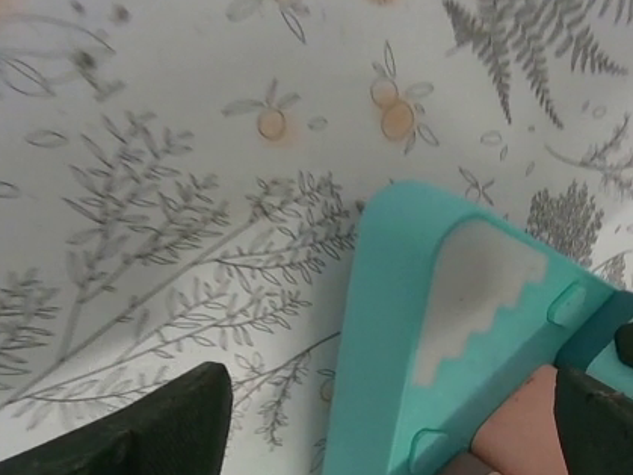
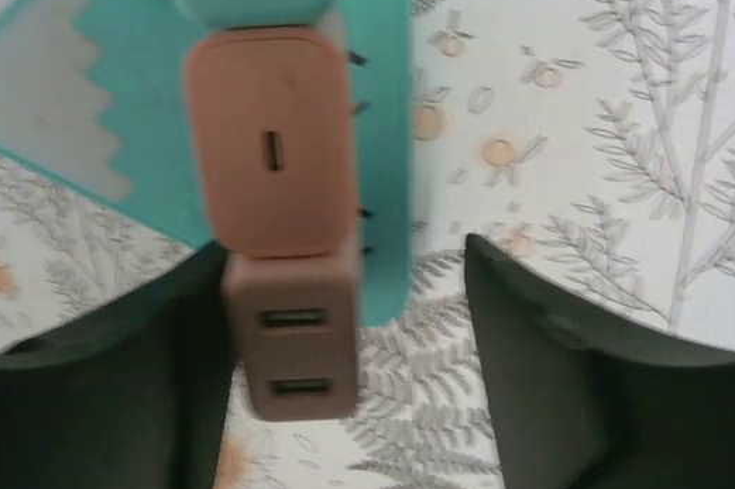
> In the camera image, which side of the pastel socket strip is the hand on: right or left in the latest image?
Right.
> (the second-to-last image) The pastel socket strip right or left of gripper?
Right.
